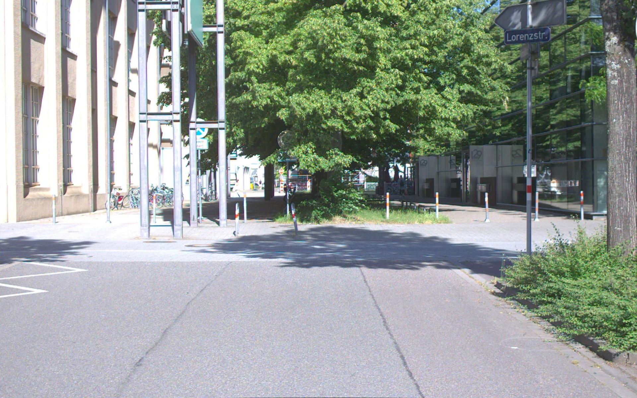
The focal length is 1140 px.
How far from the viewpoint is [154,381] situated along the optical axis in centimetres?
843

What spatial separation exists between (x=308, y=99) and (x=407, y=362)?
22780mm

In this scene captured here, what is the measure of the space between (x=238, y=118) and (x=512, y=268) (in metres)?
20.7

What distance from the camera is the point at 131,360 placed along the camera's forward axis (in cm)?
943

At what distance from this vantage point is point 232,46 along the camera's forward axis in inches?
1307

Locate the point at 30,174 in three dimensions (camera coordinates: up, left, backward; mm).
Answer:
(628, 9036, -35900)

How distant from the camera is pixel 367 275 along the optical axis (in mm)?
15983

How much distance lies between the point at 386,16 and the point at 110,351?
2203 cm

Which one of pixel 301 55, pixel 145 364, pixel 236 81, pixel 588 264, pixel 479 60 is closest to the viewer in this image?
pixel 145 364

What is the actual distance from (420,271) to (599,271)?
16.5 feet

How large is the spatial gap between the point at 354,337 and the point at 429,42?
929 inches

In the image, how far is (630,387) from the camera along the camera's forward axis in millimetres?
8354

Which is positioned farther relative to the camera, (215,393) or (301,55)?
(301,55)

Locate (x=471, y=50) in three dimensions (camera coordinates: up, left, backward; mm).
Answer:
(4719, -5083, -37309)

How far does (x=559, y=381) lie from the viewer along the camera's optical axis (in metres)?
8.39

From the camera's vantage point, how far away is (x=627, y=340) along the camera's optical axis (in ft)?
30.7

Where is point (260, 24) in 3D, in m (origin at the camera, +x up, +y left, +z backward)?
(5.48, 1.81, -36.81)

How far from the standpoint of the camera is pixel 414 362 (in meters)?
9.26

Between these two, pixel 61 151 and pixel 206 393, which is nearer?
pixel 206 393

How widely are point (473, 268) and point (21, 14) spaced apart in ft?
74.2

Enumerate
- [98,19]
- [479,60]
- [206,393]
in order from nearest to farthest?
[206,393], [479,60], [98,19]

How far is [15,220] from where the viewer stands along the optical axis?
3436 cm
